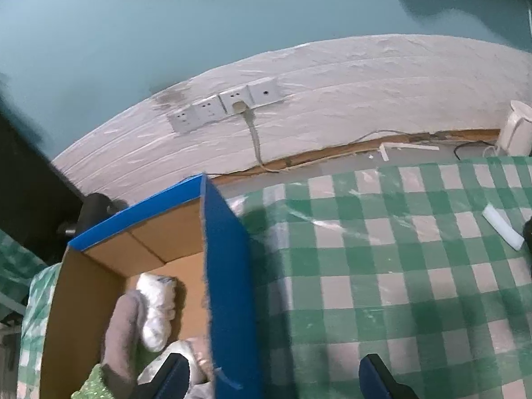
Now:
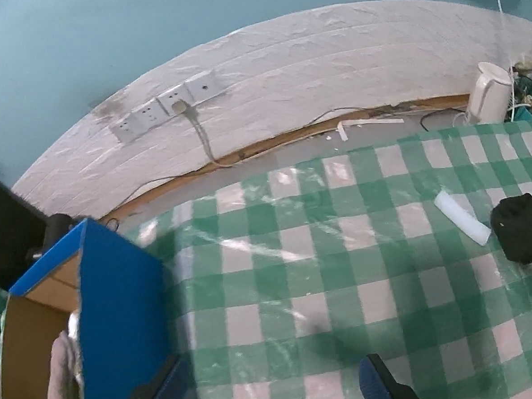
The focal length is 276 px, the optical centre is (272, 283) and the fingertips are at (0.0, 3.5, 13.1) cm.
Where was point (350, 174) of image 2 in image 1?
[420, 182]
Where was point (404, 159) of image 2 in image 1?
[460, 177]
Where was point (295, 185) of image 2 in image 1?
[377, 184]
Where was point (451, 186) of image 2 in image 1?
[494, 202]
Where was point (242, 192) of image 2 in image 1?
[332, 183]
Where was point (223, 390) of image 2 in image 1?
[317, 348]
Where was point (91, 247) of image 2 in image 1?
[210, 199]
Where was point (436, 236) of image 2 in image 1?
[484, 239]
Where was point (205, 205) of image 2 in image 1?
[297, 189]
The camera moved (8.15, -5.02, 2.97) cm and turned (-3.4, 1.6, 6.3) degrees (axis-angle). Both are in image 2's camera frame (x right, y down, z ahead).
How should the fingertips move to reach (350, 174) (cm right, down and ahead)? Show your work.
Match in image 1: (420, 182)
Lens distortion: too large to triangulate
Estimated depth ≈ 26.0 cm
Right of the camera ≈ 8.0 cm
Down from the camera ≈ -11.2 cm
Offset = (right, down, depth) - fingertips = (8.0, -11.2, 26.0) - (0.0, 3.5, 13.1) = (8.0, -14.7, 12.9) cm
Between the fingers? no
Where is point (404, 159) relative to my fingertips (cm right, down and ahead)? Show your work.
Match in image 1: (460, 177)
Lens distortion: too large to triangulate
Estimated depth ≈ 24.7 cm
Right of the camera ≈ 14.0 cm
Down from the camera ≈ -13.1 cm
Offset = (right, down, depth) - fingertips = (14.0, -13.1, 24.7) - (0.0, 3.5, 13.1) = (14.0, -16.6, 11.6) cm
Between the fingers? no
